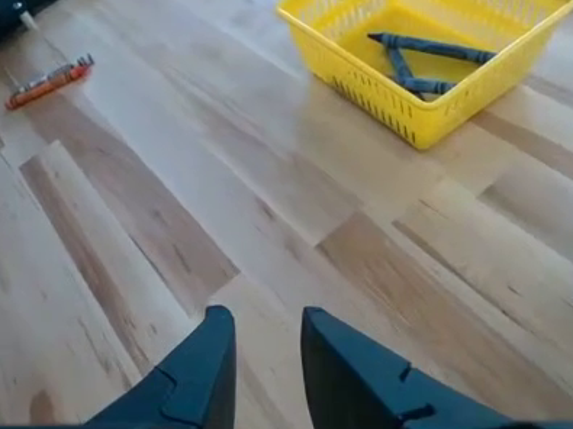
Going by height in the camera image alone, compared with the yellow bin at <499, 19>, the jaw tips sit lower.
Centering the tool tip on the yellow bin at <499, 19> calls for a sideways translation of 16.6 centimeters to the right.
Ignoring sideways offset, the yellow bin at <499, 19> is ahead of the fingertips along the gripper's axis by 24.4 centimeters.
